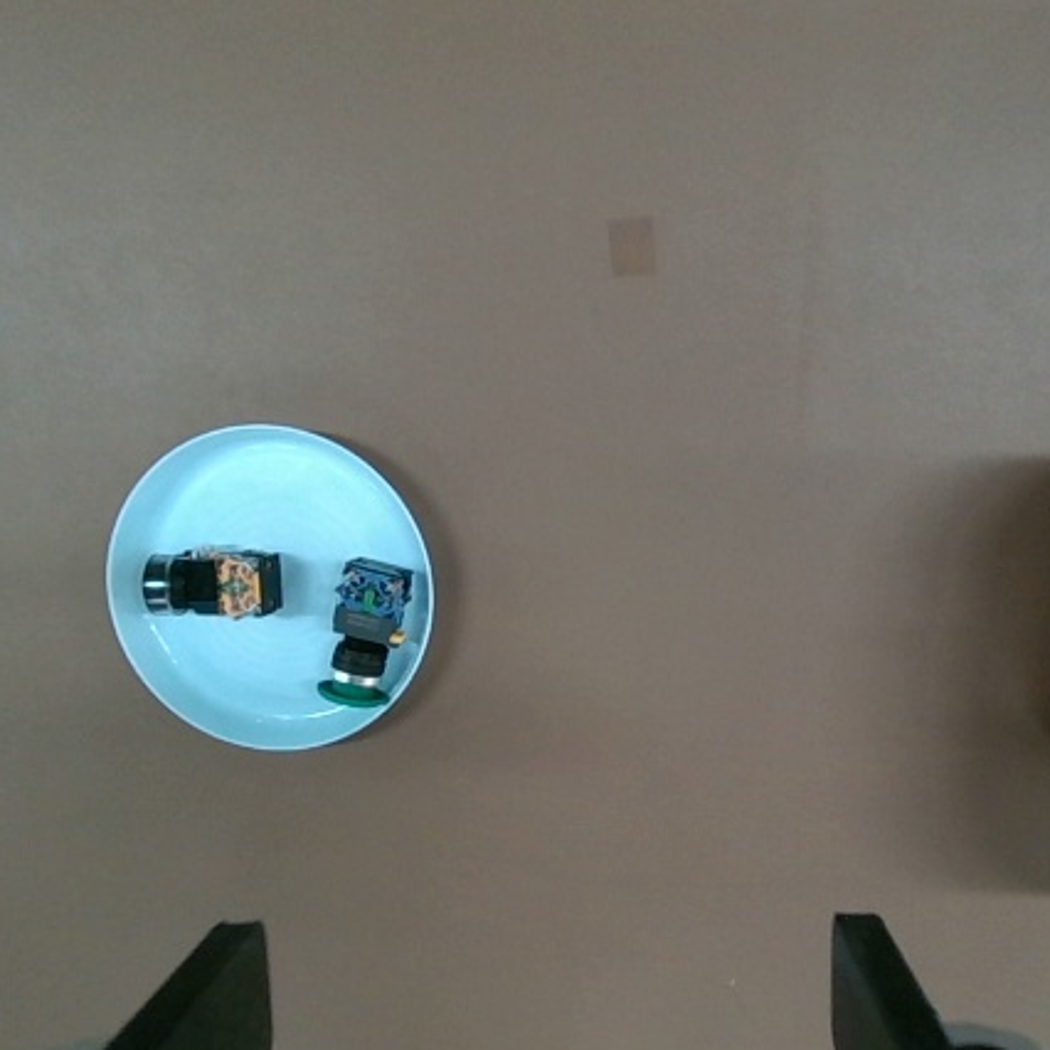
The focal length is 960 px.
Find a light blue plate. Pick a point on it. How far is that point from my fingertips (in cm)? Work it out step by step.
Where the fingertips would meet: at (556, 936), depth ≈ 16.4 cm
Light blue plate: at (272, 489), depth ≈ 53.4 cm
Forward = object depth - fingertip depth = 53.4 - 16.4 = 37.0 cm
Right of the fingertips ≈ -18.3 cm
Down from the fingertips ≈ -11.1 cm
Distance = √(forward² + right² + down²) = √(37.0² + (-18.3)² + (-11.1)²) = 42.7 cm
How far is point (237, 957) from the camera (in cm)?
13.6
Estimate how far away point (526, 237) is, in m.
0.510
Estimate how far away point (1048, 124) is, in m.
0.490
